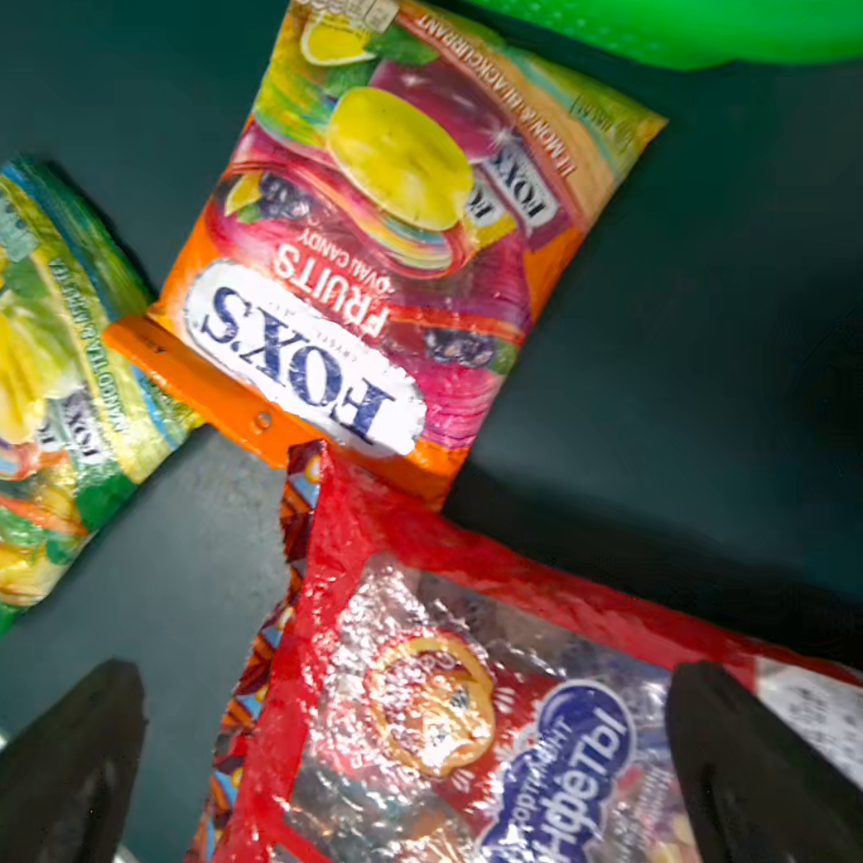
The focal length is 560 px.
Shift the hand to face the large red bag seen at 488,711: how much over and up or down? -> Shift 0.030 m to the right and 0.063 m down.
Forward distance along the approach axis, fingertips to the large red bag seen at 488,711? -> Around 0.043 m forward.
